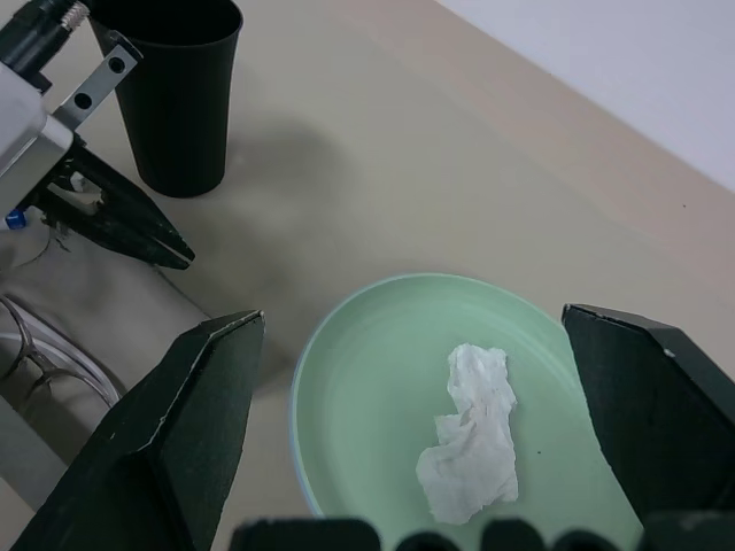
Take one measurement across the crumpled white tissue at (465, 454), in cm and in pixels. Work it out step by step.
Physical size ≈ 9.6 cm
Opposite edges: (464, 343), (467, 521)
Size in the image = √((467 - 464)² + (521 - 343)²) = 178 px
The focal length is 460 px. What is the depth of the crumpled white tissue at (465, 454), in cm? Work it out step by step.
Depth = focal length × physical size / size in the image = 460 × 9.6 / 178 = 24.8 cm
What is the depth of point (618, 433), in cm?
8.1
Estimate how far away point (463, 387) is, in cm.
26.0
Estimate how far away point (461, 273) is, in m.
0.33
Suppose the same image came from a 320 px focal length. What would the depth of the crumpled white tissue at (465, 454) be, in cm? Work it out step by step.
Depth = focal length × physical size / size in the image = 320 × 9.6 / 178 = 17.3 cm
